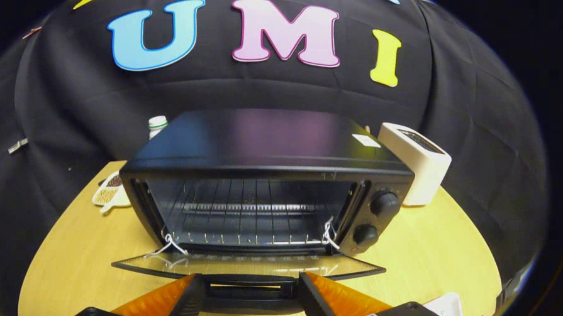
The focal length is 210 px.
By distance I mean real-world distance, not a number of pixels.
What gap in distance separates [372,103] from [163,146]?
2.510 ft

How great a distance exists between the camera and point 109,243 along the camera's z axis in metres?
0.250

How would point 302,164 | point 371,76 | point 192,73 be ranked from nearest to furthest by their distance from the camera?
1. point 302,164
2. point 192,73
3. point 371,76

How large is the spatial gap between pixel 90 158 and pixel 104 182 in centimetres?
24.1

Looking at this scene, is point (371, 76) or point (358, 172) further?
point (371, 76)

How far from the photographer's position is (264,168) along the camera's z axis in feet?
0.579

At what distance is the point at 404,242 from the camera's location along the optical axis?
12.53 inches

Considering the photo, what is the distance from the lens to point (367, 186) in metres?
0.208

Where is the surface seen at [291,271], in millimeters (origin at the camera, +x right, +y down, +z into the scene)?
(20, 187, 256)

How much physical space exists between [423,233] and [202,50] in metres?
0.785

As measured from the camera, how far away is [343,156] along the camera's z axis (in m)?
0.209

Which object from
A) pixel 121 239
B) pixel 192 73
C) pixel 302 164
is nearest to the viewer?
pixel 302 164

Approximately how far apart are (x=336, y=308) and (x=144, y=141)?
2.402ft

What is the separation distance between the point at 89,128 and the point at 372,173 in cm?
78.1

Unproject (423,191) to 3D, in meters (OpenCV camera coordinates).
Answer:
(0.344, 0.070, 0.405)

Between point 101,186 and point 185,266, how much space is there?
36.7cm

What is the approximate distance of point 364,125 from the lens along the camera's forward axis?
0.783 metres

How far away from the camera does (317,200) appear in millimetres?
329

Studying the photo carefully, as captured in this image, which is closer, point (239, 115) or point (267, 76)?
point (239, 115)

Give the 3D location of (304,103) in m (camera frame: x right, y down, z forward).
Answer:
(0.081, -0.216, 0.683)

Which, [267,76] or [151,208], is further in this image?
[267,76]

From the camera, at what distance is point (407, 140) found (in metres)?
0.418

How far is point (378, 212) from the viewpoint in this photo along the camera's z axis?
210 millimetres
